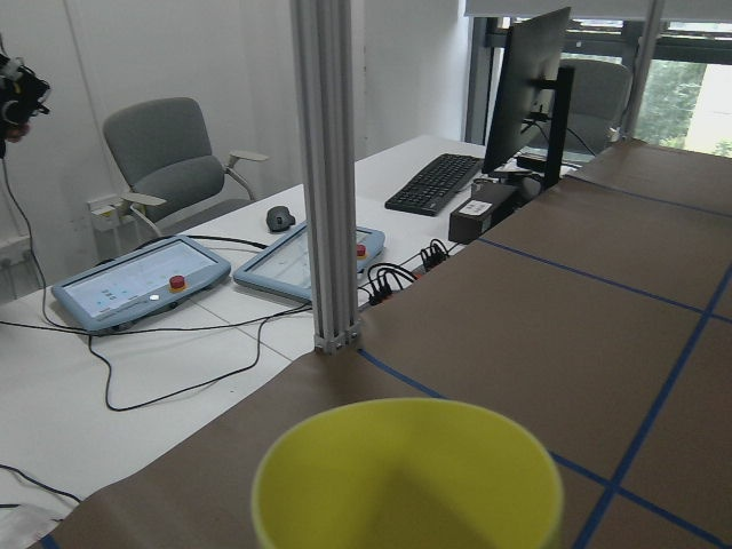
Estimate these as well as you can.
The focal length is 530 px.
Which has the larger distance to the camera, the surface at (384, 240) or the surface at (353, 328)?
surface at (384, 240)
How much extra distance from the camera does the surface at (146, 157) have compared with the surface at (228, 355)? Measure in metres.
1.16
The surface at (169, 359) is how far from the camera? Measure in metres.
0.91
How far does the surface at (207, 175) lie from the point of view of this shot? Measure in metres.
2.28
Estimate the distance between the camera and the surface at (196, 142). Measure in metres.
2.26
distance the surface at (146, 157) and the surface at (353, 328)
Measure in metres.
1.66
